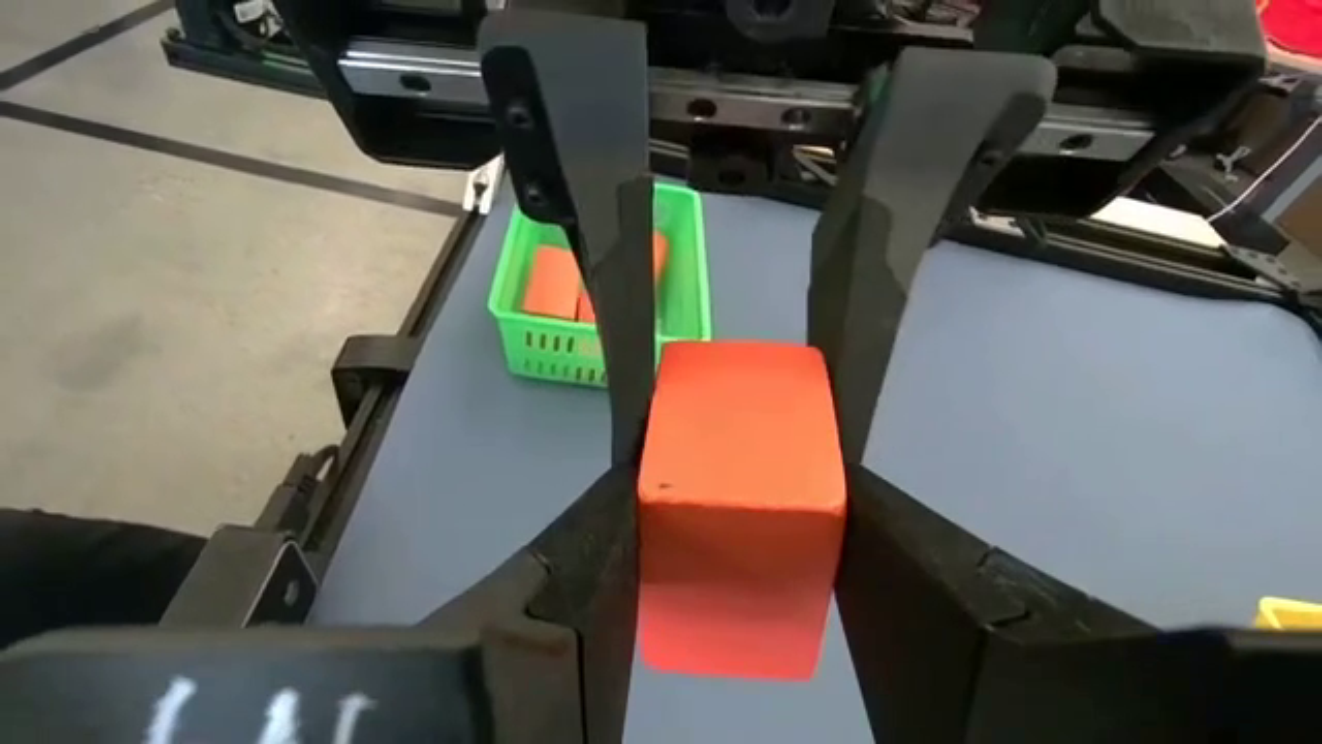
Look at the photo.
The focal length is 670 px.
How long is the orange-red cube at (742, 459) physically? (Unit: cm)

about 5.5cm

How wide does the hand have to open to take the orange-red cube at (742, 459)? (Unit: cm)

about 2.8cm

